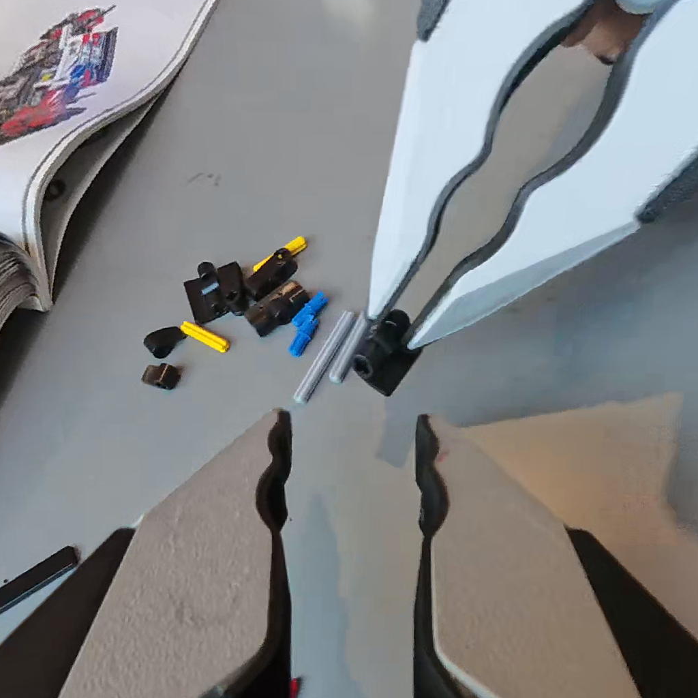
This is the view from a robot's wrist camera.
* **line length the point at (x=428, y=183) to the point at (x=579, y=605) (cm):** 10.3
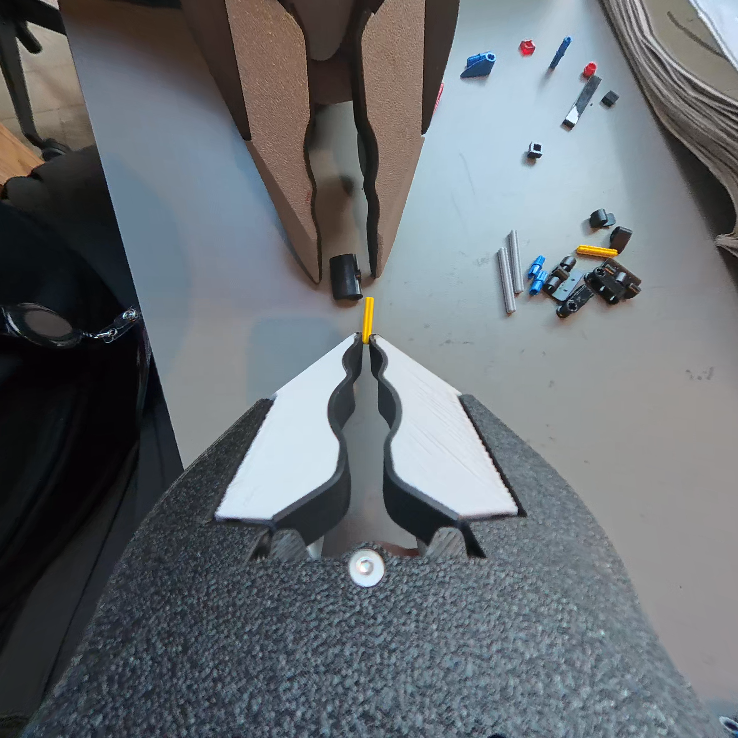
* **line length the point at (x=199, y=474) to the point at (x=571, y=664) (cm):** 7.4
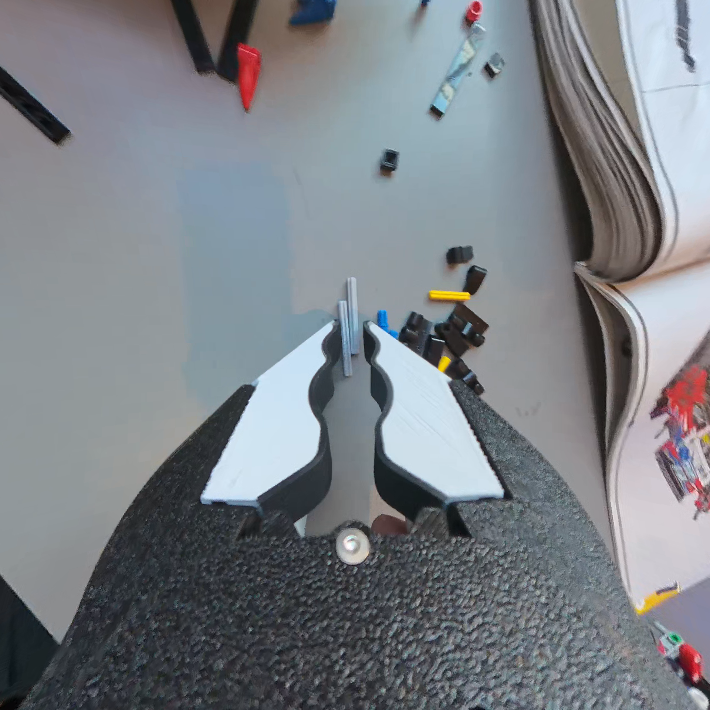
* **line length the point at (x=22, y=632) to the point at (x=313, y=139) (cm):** 37.0
